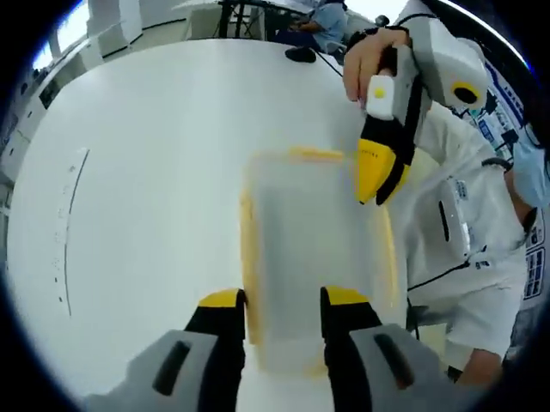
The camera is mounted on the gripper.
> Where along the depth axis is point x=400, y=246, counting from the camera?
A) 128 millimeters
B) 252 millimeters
B) 252 millimeters
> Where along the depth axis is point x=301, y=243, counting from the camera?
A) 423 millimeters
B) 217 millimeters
B) 217 millimeters
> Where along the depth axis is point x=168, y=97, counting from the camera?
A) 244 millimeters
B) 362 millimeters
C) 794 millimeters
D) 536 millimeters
A) 244 millimeters
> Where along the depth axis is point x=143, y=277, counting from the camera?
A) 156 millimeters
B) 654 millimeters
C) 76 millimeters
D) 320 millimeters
A) 156 millimeters
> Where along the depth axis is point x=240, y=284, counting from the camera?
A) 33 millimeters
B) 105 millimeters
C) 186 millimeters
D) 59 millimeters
C) 186 millimeters
